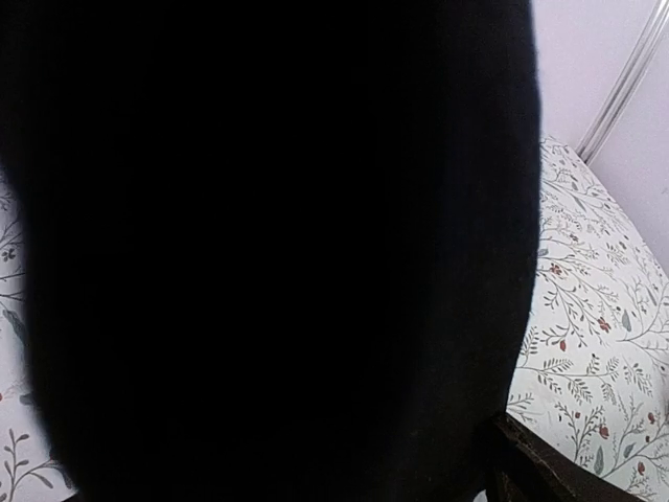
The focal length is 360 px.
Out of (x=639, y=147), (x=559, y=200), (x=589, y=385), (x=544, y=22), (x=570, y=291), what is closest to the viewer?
(x=589, y=385)

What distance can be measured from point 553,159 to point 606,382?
16.46 inches

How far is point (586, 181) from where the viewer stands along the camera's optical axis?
505mm

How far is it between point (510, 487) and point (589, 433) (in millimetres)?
189

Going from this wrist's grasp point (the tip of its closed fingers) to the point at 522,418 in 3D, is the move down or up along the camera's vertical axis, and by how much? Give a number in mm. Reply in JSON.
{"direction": "down", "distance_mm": 56}

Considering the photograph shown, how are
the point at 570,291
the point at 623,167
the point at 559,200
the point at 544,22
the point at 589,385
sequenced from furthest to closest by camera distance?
the point at 623,167 > the point at 544,22 > the point at 559,200 > the point at 570,291 > the point at 589,385

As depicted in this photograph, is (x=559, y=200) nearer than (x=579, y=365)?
No

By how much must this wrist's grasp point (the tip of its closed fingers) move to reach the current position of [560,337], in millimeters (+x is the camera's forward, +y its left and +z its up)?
(151, -181, -20)

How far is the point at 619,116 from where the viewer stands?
21.17 inches

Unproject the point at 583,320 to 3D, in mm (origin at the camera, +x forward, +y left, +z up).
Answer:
(264, -224, -65)

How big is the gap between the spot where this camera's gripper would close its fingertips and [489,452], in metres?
0.043

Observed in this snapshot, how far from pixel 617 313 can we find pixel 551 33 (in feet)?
1.566

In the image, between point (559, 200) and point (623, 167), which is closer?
point (559, 200)

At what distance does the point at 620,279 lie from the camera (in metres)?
0.330

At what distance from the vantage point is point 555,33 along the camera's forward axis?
0.458m

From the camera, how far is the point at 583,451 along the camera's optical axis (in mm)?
177

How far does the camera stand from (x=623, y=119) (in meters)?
0.530

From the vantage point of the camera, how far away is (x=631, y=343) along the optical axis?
262 millimetres

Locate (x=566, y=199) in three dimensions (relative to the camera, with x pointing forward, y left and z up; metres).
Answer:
(0.420, -0.318, 0.068)

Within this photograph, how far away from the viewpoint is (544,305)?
0.861 ft

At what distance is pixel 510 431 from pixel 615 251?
1.447 feet

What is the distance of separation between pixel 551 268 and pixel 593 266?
86mm

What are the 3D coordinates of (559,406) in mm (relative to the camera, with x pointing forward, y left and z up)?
(200, -157, -111)

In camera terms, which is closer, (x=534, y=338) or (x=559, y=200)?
(x=534, y=338)

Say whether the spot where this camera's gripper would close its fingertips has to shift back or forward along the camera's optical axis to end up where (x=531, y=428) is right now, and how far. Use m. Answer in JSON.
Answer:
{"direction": "forward", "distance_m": 0.091}

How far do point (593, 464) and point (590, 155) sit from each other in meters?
0.678

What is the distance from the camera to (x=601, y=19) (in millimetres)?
423
